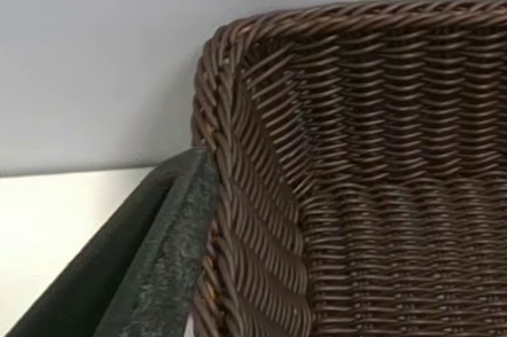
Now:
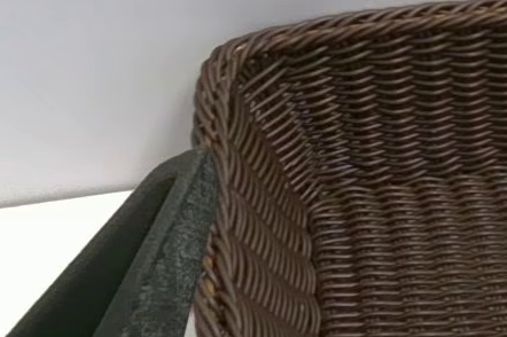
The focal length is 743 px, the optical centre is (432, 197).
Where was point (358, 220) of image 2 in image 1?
[352, 219]
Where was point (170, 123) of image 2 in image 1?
[162, 97]
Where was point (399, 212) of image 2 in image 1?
[395, 213]
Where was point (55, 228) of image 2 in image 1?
[21, 207]
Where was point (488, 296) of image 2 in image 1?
[486, 307]
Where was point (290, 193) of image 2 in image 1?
[284, 186]
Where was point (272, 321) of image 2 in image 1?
[268, 327]
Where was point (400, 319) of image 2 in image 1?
[395, 327]
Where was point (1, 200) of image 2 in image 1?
out of view
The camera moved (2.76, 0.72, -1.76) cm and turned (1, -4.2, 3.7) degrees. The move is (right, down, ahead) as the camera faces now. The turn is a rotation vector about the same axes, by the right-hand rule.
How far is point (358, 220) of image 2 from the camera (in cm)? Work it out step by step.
Same point in image 1: (352, 219)
Lens distortion: small
Without the rotation = (352, 219) rotated by (-1, 4.2, -3.7) degrees = (409, 235)
Parallax in x = 409 - 358 = 51 px
Pixels from centre = 409 - 432 = -23 px
Depth = (focal length × move right - pixels from centre × move ahead) / parallax = (743 × 2.76 - (-23) × (-1.76)) / 51 = (2050.68 - 40.48) / 51 = 2010.2 / 51 = 39.4 cm
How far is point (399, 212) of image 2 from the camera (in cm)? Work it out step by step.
Same point in image 1: (395, 213)
Lens distortion: small
Without the rotation = (395, 213) rotated by (-1, 4.2, -3.7) degrees = (451, 227)
Parallax in x = 451 - 399 = 52 px
Pixels from centre = 451 - 432 = 19 px
Depth = (focal length × move right - pixels from centre × move ahead) / parallax = (743 × 2.76 - 19 × (-1.76)) / 52 = (2050.68 - (-33.44)) / 52 = 2084.12 / 52 = 40.1 cm
